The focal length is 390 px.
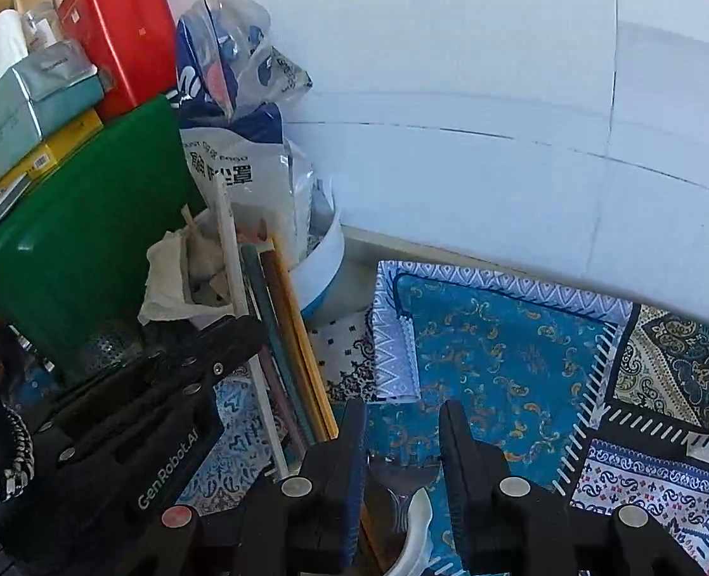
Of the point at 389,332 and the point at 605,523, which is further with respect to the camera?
the point at 389,332

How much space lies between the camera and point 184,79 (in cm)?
21.5

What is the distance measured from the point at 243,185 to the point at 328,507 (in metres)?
0.249

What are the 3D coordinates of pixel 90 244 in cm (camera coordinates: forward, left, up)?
(33.9, 27.7, 4.9)

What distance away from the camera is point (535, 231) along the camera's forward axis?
0.286 meters

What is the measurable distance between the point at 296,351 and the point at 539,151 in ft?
0.673

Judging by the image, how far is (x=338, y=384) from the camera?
1.104ft

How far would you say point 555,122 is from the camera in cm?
21.5

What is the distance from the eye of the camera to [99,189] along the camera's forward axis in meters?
0.332

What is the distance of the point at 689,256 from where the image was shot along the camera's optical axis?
20.3cm

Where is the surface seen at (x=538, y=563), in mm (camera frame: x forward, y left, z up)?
(49, -30, -47)

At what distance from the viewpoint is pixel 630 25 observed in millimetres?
139

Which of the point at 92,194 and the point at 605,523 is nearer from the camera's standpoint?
the point at 605,523

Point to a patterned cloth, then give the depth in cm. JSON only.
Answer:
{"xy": [694, 468], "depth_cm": 19.1}

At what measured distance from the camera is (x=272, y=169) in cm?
27.1

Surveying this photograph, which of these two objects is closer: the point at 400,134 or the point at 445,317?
the point at 400,134

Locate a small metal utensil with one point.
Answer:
(399, 473)

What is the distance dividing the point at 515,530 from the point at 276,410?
15.3 centimetres

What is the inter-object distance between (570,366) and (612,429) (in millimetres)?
68
